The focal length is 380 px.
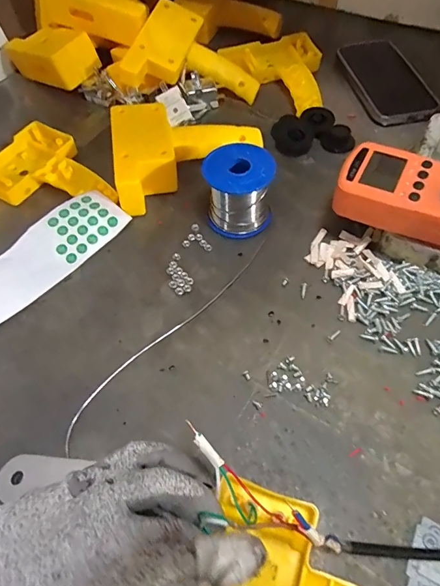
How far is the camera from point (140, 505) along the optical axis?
190 millimetres

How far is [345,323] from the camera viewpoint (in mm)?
312

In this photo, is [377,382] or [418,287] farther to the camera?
[418,287]

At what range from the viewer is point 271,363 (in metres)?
0.30

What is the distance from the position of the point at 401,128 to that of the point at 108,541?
0.49m

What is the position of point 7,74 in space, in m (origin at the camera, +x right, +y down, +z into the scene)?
(-0.296, -0.304, 0.527)

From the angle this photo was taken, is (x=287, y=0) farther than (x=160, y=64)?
Yes

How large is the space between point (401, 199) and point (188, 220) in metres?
0.19

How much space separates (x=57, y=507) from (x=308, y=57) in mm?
544

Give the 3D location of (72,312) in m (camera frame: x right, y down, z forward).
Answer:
(-0.126, 0.017, 0.323)

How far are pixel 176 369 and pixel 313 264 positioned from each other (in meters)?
0.15

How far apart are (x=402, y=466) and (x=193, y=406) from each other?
0.489ft

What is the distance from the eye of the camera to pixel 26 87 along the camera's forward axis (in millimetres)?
527

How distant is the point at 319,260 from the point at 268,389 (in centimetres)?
12.8

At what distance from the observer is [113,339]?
31.3cm

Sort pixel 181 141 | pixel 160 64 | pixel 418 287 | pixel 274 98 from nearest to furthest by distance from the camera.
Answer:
pixel 418 287, pixel 181 141, pixel 160 64, pixel 274 98

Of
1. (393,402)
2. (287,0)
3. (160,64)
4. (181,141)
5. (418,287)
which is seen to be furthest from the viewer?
(287,0)

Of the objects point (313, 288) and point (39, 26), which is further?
point (39, 26)

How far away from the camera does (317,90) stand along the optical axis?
0.46 m

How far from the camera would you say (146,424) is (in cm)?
27.8

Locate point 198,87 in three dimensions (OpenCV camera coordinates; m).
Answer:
(-0.026, -0.248, 0.456)

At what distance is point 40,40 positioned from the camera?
1.591ft

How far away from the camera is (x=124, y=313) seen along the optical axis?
324 millimetres
